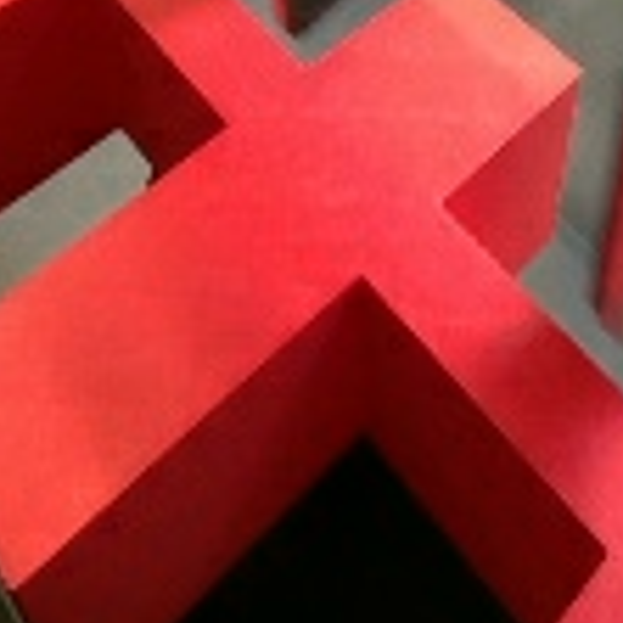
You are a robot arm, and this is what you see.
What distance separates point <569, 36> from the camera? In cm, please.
57.8
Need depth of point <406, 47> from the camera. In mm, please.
141
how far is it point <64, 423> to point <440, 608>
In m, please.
0.066
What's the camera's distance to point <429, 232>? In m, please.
0.123
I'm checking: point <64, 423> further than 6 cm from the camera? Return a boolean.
true
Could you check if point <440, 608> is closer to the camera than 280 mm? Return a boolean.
true
